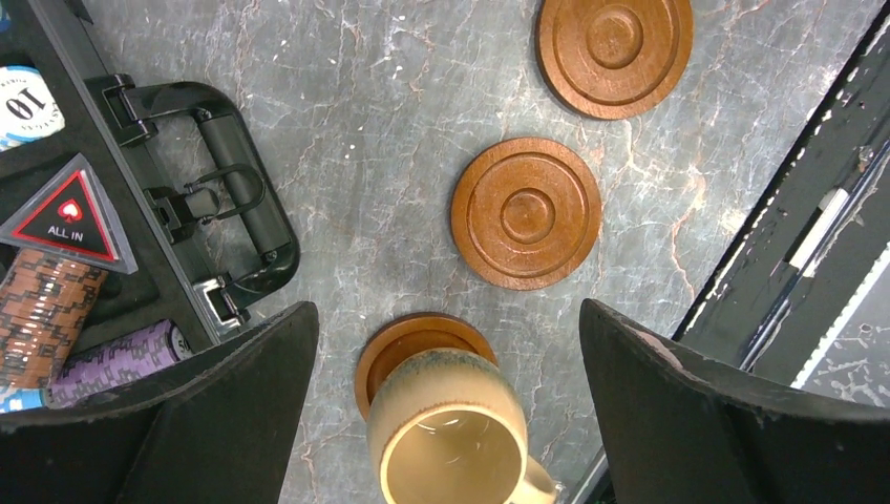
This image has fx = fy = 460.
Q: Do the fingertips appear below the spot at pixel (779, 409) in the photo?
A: no
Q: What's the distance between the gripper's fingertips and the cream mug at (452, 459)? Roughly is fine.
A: 21 cm
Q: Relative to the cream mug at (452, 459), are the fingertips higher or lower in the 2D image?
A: higher
